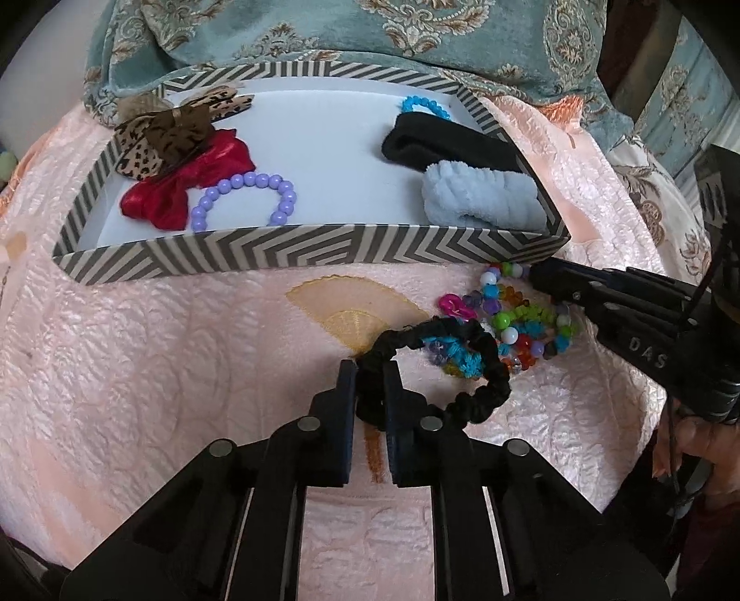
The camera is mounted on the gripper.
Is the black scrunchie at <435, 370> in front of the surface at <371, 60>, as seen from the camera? Yes
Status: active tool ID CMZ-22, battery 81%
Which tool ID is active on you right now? CMZ-22
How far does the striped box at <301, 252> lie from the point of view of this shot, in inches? 5.3 in
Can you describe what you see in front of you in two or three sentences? A shallow box with a zigzag-striped rim sits on a pink quilted cover, holding fabric hair accessories and beaded bracelets. In front of it are a dark ruffled band at my gripper's jaws and a pile of multicoloured beads. Patterned teal fabric is behind the box, and a hand is holding some black equipment on the right.
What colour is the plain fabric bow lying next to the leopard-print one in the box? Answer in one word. Red
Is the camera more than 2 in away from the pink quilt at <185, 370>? Yes
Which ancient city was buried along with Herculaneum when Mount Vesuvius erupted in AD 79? Pompeii
